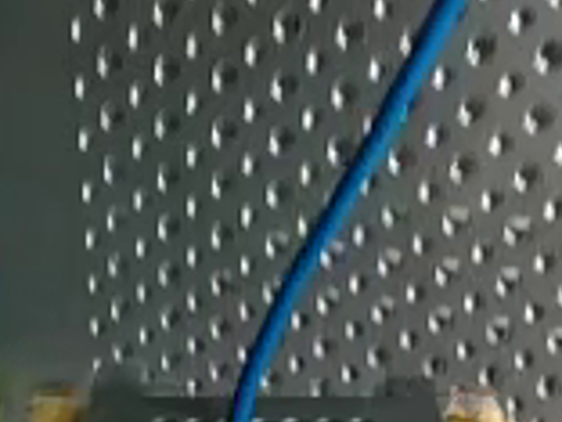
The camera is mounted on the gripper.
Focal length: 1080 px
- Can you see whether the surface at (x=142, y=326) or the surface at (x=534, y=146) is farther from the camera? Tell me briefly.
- the surface at (x=142, y=326)
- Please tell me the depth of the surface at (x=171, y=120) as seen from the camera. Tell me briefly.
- Roughly 368 millimetres from the viewpoint.
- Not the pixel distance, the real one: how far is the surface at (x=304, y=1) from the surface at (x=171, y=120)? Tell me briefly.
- The distance is about 65 millimetres.
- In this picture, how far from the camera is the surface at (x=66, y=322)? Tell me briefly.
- About 416 millimetres.
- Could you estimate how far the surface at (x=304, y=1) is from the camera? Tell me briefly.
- Its depth is about 335 millimetres.
